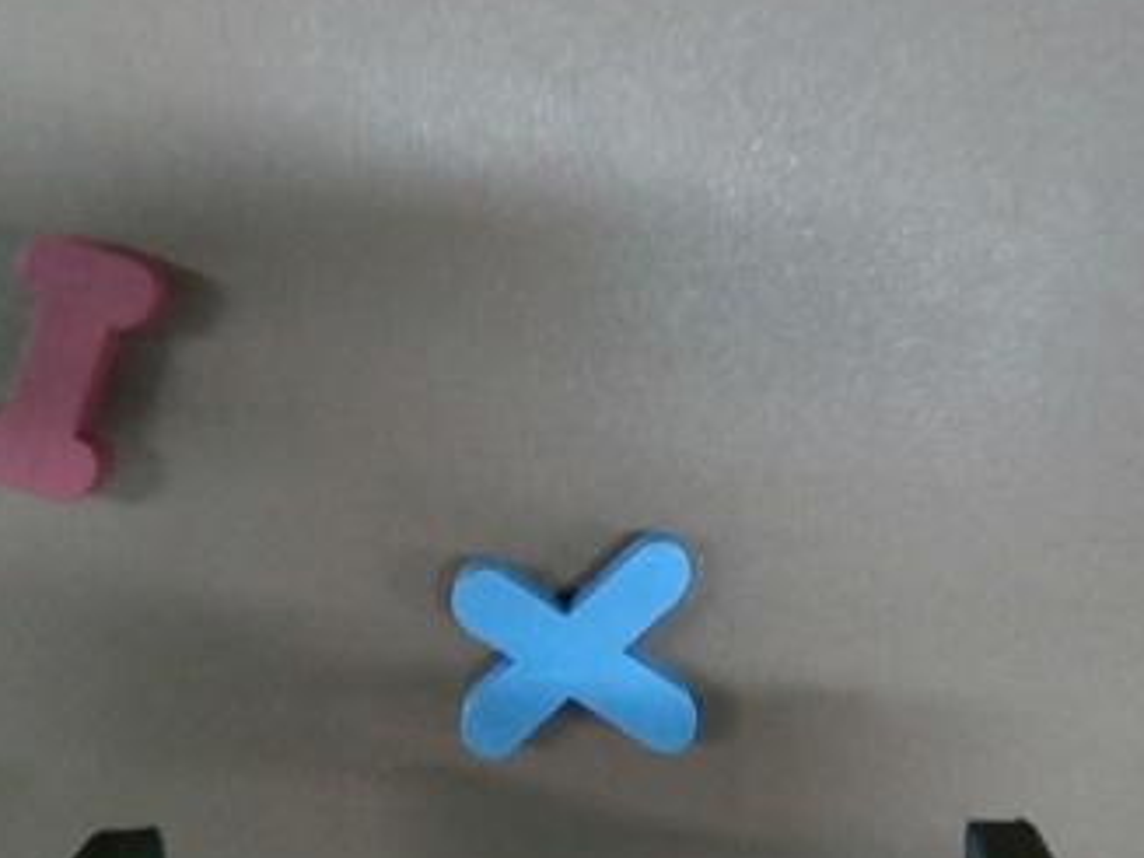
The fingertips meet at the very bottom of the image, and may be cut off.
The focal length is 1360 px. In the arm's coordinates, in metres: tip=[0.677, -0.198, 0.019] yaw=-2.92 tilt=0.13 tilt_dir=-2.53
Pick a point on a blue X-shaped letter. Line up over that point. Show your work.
Blue X-shaped letter: at (568, 653)
Going straight down, the gripper lands at: (559, 778)
Error right in the picture: about 0.001 m
Error up in the picture: about 0.019 m
Picture right, in the arm's axes = (cos(yaw), sin(yaw)) = (cos(-2.92), sin(-2.92)) = (-0.976, -0.220)
Picture up, in the arm's axes = (-sin(yaw), cos(yaw)) = (0.220, -0.976)
Move = error right * picture right + error up * picture up = 0.001 * (-0.976, -0.220) + 0.019 * (0.220, -0.976) = (0.003, -0.019) m
New position = tip + move = (0.677, -0.198) + (0.003, -0.019) = (0.680, -0.217) m
Length of the move = sqrt(0.003^2 + (-0.019)^2) = 0.019 m
Already lined up (within 0.02 m)? 0.019 < 0.02, so yes
